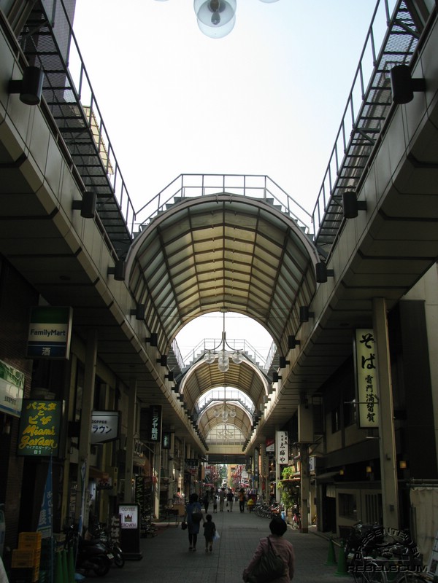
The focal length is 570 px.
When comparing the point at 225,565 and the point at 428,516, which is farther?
the point at 225,565

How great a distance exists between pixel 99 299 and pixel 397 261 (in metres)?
7.68

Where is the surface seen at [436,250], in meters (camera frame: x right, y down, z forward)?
(4.61, -0.88, 12.19)

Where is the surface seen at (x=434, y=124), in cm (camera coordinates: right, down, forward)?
(303, -234, 807)

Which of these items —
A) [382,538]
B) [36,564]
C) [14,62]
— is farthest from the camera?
[382,538]

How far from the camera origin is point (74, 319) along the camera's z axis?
667 inches

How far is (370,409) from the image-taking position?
1619cm

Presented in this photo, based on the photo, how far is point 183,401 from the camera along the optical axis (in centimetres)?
4522

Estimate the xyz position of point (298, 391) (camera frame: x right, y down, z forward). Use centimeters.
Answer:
(397, 499, 2856)

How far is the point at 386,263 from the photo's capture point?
1295cm

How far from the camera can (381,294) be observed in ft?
48.6

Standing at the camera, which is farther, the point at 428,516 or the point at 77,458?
the point at 77,458

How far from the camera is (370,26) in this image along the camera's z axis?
39.9 ft

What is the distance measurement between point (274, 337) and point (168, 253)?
12.2 metres

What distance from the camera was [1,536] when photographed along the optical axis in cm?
955

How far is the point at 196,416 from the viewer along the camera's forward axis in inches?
2409

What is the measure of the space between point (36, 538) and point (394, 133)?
950 cm

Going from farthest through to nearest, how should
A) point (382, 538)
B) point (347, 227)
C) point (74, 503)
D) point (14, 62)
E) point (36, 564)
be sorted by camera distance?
point (74, 503) → point (347, 227) → point (382, 538) → point (36, 564) → point (14, 62)

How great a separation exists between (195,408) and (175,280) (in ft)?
115

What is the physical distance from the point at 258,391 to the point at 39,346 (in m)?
40.9

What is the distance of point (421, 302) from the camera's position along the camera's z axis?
16.7 metres

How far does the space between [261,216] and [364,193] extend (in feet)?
35.8

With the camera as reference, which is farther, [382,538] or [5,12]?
[382,538]
